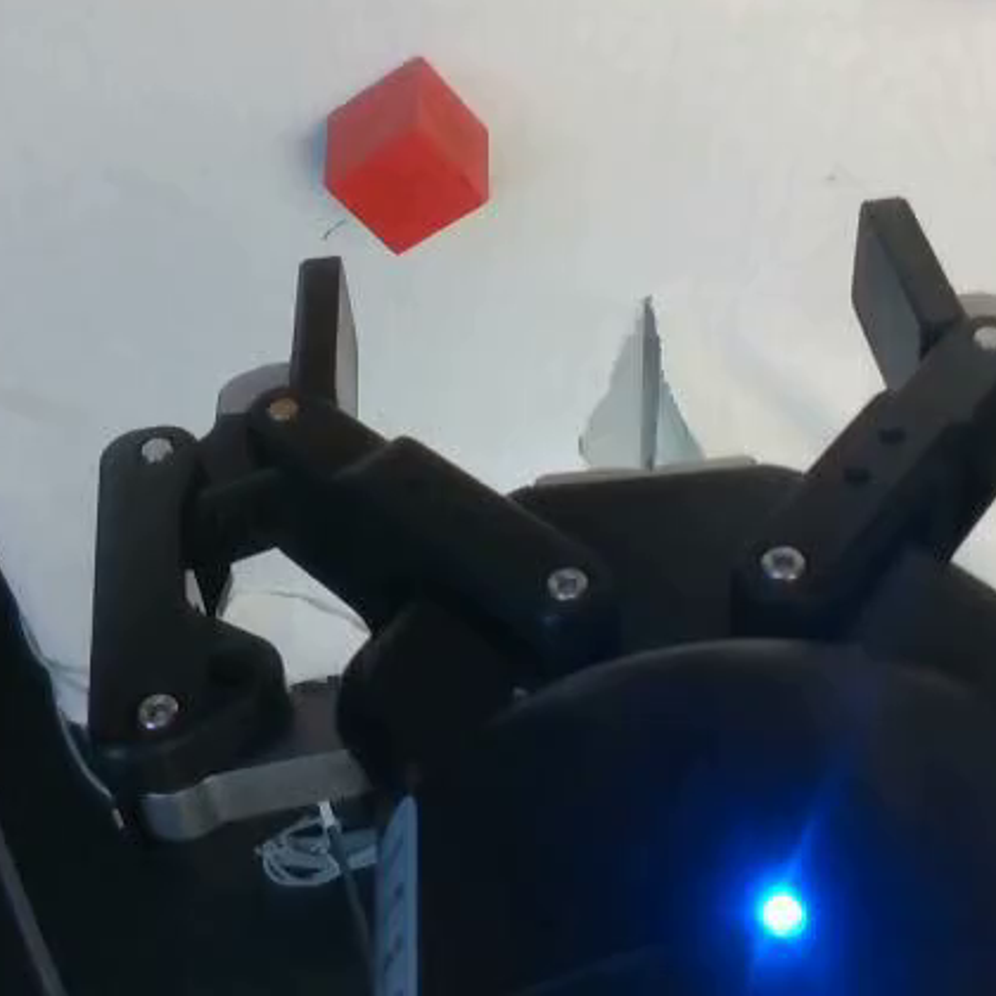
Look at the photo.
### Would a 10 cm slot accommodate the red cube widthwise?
Yes.

